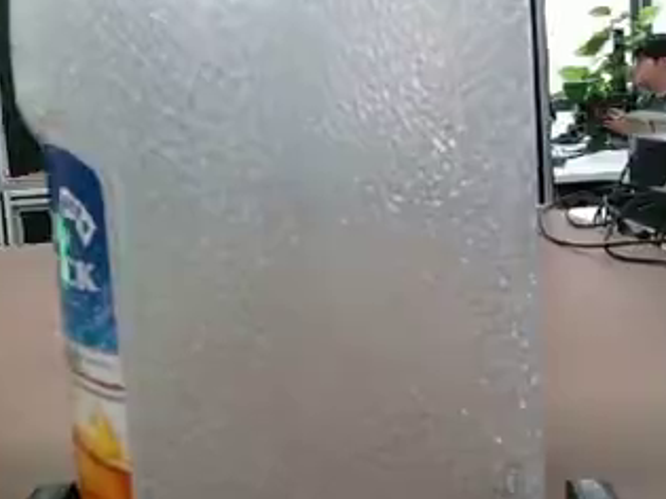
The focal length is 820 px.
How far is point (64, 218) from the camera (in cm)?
11.6
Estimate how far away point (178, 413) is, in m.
0.11
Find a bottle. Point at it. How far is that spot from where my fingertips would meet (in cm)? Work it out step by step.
Where the fingertips would meet: at (332, 491), depth ≈ 15.6 cm
Bottle: at (273, 20), depth ≈ 10.6 cm
Forward = object depth - fingertip depth = 10.6 - 15.6 = -5.0 cm
Right of the fingertips ≈ -0.5 cm
Down from the fingertips ≈ -7.9 cm
Straight-line distance = √(forward² + right² + down²) = √((-5.0)² + (-0.5)² + (-7.9)²) = 9.4 cm
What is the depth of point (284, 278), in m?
0.11
